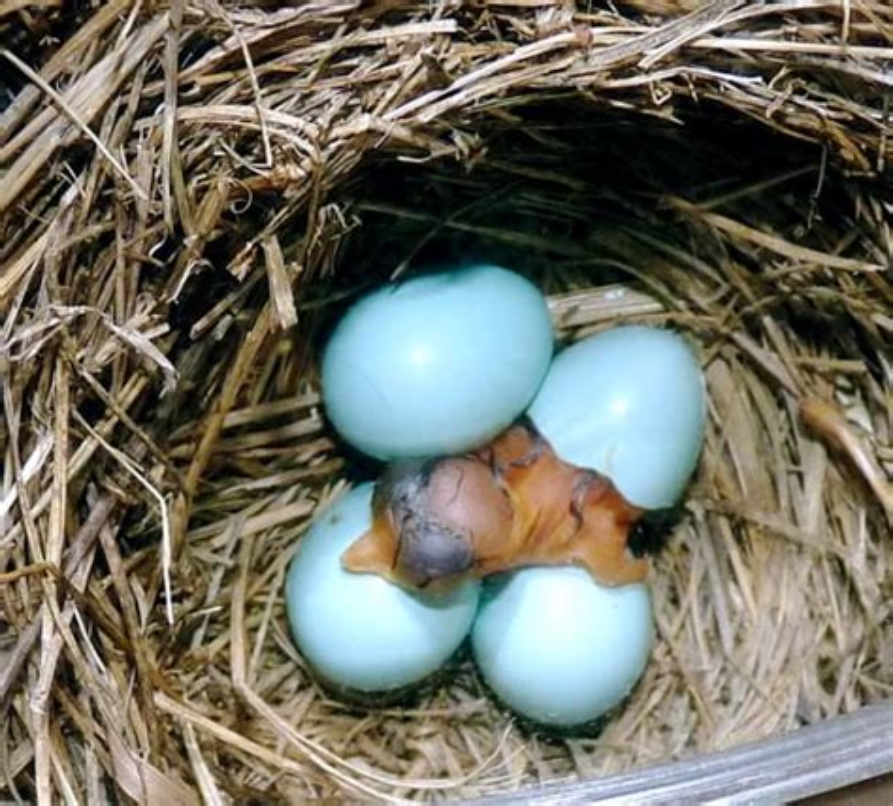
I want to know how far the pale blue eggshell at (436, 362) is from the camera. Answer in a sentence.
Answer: The pale blue eggshell at (436, 362) appears at a camera distance of 30.6 centimetres.
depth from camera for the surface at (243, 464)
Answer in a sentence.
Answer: Looking through the camera, the surface at (243, 464) is about 32.2 centimetres away.
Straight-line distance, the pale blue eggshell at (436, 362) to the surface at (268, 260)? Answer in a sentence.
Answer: The estimated distance from the surface at (268, 260) to the pale blue eggshell at (436, 362) is 2.5 centimetres.
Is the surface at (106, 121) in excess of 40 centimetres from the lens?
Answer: no
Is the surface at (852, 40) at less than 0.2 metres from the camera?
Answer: no
